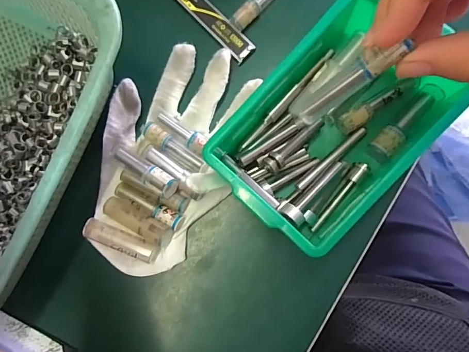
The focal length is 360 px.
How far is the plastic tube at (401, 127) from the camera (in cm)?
24.4
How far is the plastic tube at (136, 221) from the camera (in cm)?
27.5
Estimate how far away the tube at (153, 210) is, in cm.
27.8
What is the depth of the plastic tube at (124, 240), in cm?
27.7
